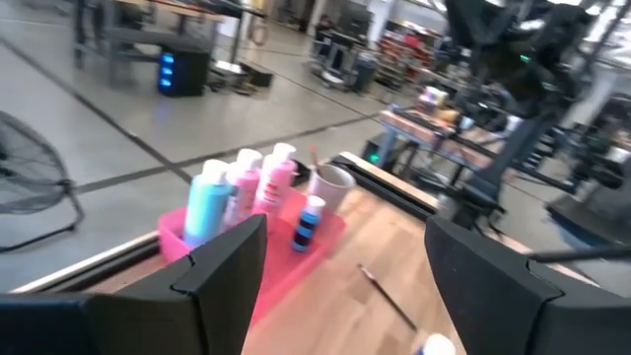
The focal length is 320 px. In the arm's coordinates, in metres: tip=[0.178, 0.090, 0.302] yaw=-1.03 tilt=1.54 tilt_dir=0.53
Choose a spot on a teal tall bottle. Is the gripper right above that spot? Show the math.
Teal tall bottle: at (205, 205)
Going straight down, the gripper lands: below the image
Error right in the image ≈ -0.104 m
Error up in the image ≈ 0.264 m
Image right, in the arm's axes = (cos(yaw), sin(yaw)) = (cos(-1.03), sin(-1.03)) = (0.515, -0.857)
Image up, in the arm's axes = (-sin(yaw), cos(yaw)) = (0.857, 0.515)
Move = error right × image right + error up × image up = -0.104 × (0.515, -0.857) + 0.264 × (0.857, 0.515) = (0.173, 0.225) m
Goal = tip + move = (0.178, 0.090) + (0.173, 0.225) = (0.351, 0.315) m
Length of the move = √(0.173² + 0.225²) = 0.284 m
Lined up (within 0.02 m)? 0.284 ≥ 0.02, so no
